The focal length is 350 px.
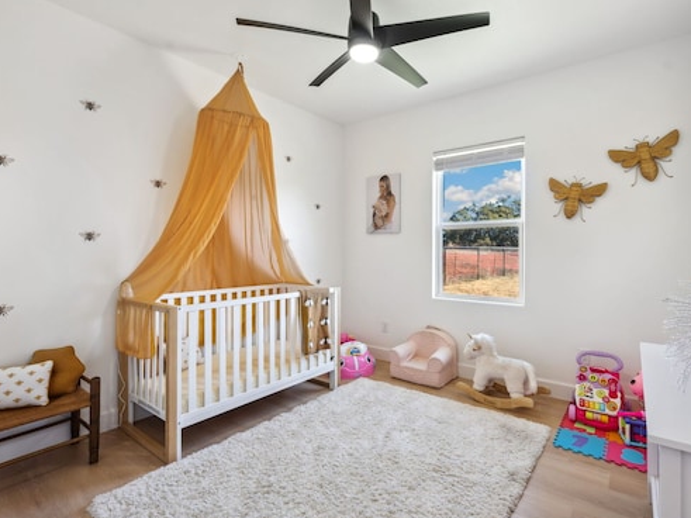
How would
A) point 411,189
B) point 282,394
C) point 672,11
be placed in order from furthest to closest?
point 411,189 → point 282,394 → point 672,11

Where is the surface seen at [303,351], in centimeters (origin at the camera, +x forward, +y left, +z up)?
(279, 31, -72)

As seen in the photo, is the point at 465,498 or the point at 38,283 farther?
the point at 38,283

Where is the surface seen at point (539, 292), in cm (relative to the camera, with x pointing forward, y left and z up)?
(282, -163, -28)

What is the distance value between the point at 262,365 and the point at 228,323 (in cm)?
40

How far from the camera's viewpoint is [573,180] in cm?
264

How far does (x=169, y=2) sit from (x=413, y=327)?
3.18 metres

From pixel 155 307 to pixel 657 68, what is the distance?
369 centimetres

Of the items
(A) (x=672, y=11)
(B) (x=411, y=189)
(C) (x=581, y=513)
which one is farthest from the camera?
(B) (x=411, y=189)

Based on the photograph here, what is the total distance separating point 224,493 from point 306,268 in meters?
2.28

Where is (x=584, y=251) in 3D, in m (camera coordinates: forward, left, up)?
(2.60, -1.87, 0.06)

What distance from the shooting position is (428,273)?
349cm

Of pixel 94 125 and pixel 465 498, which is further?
pixel 94 125

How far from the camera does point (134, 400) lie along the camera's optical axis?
2482 mm

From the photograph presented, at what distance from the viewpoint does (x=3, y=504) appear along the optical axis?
1.80 meters

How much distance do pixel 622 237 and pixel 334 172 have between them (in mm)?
2841

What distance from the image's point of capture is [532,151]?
282 cm

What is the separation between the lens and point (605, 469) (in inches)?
71.6

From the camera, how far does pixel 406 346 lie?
330cm

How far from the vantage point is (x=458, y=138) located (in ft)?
10.6

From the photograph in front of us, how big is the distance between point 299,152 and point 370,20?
217 centimetres

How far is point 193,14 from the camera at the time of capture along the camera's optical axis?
2.27 m

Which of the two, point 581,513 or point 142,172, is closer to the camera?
point 581,513
